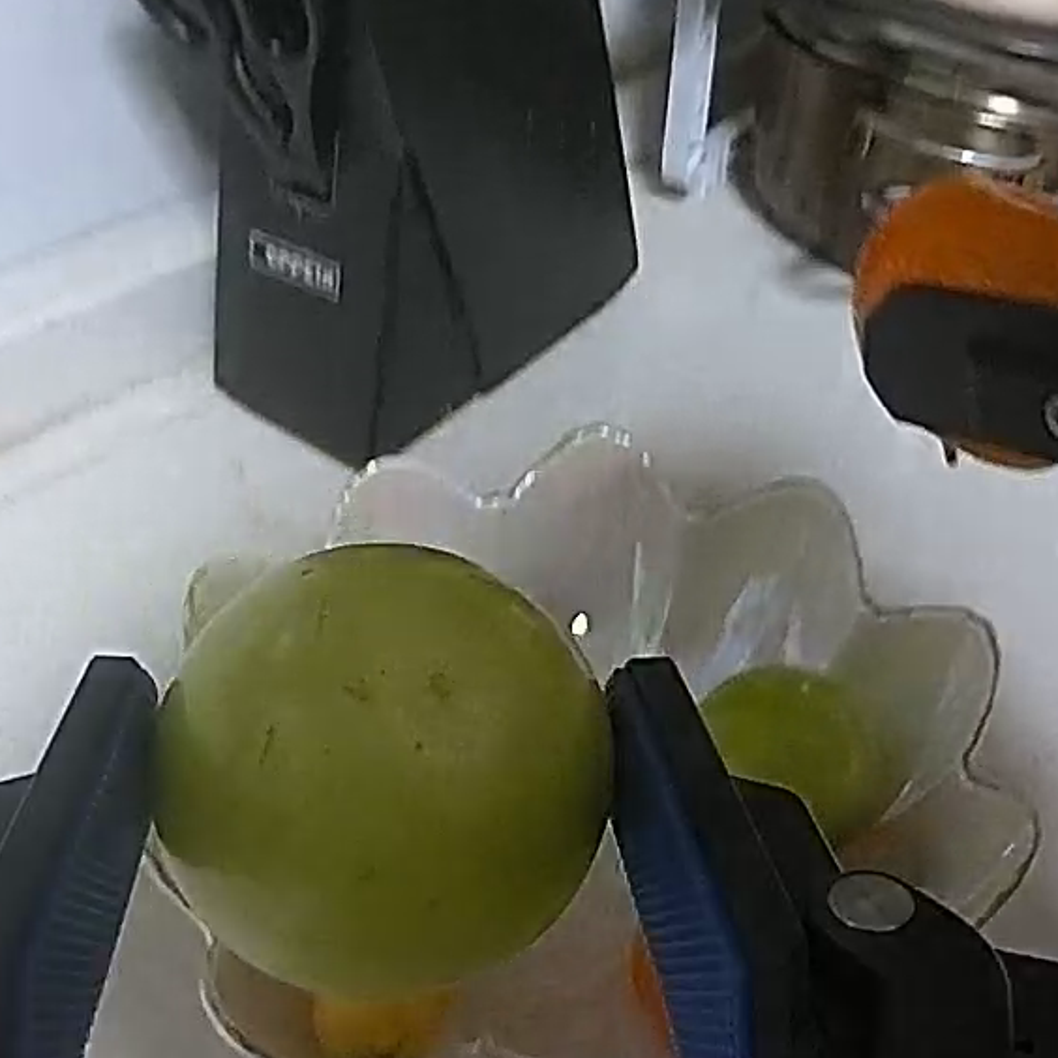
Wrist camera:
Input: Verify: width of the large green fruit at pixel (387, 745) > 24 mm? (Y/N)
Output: Y
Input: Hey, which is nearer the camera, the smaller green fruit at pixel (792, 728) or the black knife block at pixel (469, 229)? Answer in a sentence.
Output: Of the smaller green fruit at pixel (792, 728) and the black knife block at pixel (469, 229), the camera is closer to the smaller green fruit.
